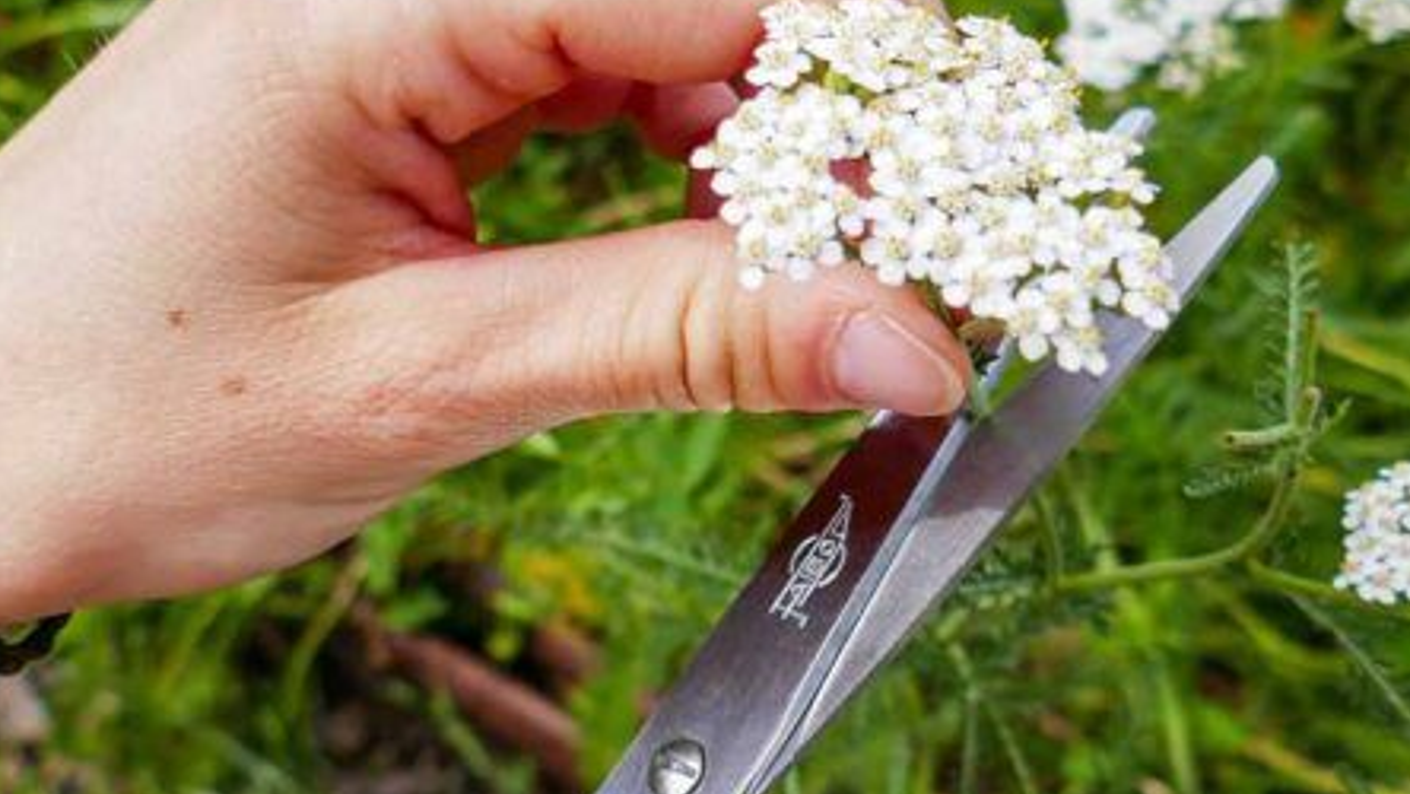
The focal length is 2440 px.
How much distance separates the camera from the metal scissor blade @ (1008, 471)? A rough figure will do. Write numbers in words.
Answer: two hundred sixty millimetres
